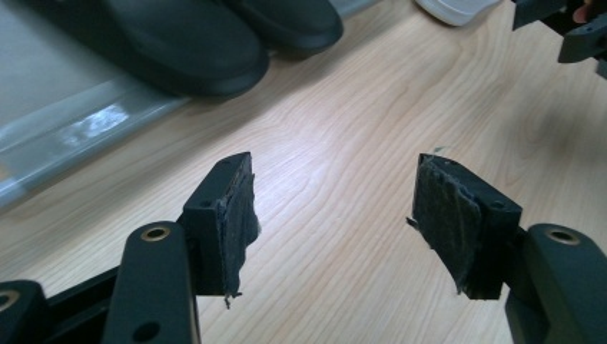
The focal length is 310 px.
What's the range from the camera to the spot at (201, 275)? Round it. Use a full sentence. Answer: Along the camera's viewing axis, the spot at (201, 275) is 3 in out.
The black shoes at pixel (193, 43) closer than 19 in to the lens? Answer: yes
Is it the spot at (404, 78) or the spot at (458, 316) that's closer to the camera? Use a full sentence. Answer: Of the two, the spot at (404, 78) and the spot at (458, 316), the one nearest the camera is the spot at (458, 316).
Distance of the spot at (83, 181) from the lens? Round it. Use a full sentence. Answer: The camera is separated from the spot at (83, 181) by 7 in.
The spot at (503, 250): less than 2.1 in from camera? Answer: no
Guess how far the spot at (23, 113) is from the lens. Round it. Use a full sentence. Answer: Along the camera's viewing axis, the spot at (23, 113) is 8 in out.
Tell me the distance between the spot at (201, 275) and the black shoes at pixel (193, 43). Round it. Use a full sentence. Answer: In the real scene, the spot at (201, 275) and the black shoes at pixel (193, 43) are separated by 7 in, point to point.
